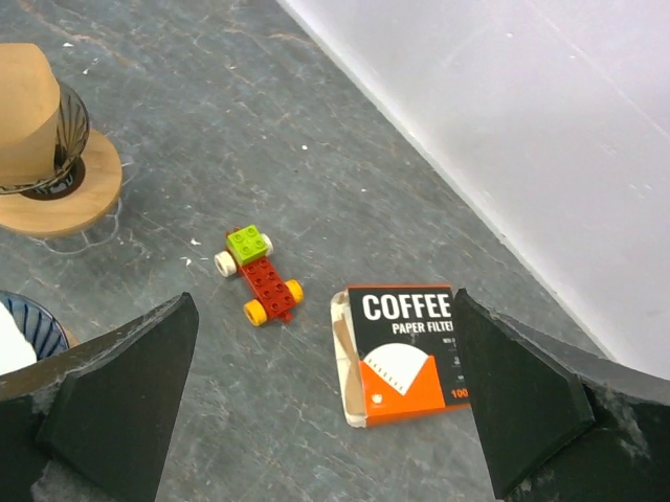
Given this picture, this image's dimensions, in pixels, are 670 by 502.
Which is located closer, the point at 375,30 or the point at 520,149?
the point at 520,149

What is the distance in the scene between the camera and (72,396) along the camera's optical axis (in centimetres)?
7.7

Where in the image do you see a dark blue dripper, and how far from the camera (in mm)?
(39, 326), 244 mm

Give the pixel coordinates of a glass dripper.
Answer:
[67,131]

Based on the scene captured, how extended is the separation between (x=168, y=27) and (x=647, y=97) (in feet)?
1.959

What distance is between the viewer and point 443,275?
1.943ft

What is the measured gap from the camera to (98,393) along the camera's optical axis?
0.085 meters

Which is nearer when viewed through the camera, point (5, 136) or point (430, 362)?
point (5, 136)

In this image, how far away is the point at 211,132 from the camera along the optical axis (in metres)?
0.576

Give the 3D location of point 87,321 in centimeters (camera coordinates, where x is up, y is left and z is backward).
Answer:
(-6.9, 24.3, -43.8)

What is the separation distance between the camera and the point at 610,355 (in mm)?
625

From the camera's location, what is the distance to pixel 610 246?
56.6 centimetres

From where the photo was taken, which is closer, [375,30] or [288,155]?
[288,155]

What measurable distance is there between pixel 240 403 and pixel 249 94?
1.330 ft

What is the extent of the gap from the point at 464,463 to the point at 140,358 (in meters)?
0.481

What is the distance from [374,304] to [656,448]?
0.420 metres

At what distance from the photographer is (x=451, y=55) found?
58.9 cm

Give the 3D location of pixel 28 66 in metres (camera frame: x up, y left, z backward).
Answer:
(0.139, 0.230, -0.333)

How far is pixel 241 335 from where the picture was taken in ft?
1.572
